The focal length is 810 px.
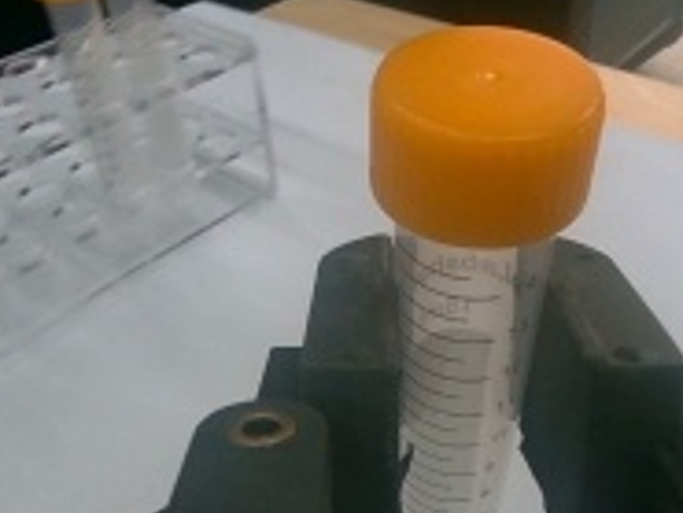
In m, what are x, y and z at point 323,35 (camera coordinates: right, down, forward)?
(-0.011, -0.154, 0.575)

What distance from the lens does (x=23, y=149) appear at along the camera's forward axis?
11.18 inches

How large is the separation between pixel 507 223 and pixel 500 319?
13mm

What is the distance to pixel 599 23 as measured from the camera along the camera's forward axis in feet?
5.245

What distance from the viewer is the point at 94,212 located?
1.026ft

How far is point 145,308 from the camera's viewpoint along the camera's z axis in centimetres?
31.8

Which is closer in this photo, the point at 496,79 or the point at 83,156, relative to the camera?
the point at 496,79

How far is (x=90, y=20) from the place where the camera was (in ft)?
0.932

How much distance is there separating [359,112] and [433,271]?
0.374 meters

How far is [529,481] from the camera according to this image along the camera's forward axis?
23.8 cm

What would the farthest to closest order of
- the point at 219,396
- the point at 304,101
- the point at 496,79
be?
1. the point at 304,101
2. the point at 219,396
3. the point at 496,79

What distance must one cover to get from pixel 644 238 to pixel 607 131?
0.299 ft

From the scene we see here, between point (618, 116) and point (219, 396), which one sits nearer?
point (219, 396)

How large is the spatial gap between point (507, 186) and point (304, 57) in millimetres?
454

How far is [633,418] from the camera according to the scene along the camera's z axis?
71 mm

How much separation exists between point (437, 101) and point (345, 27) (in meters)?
0.542

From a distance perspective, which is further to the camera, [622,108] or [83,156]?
[622,108]

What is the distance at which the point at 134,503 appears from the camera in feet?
0.801

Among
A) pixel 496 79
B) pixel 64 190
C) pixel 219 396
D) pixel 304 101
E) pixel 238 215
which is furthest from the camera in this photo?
pixel 304 101

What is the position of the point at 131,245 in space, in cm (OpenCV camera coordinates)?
(-8.4, -0.4, 33.1)

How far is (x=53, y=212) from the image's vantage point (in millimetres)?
300

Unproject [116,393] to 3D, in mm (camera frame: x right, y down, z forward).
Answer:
(-78, 48, 282)

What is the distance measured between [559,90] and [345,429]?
0.034m
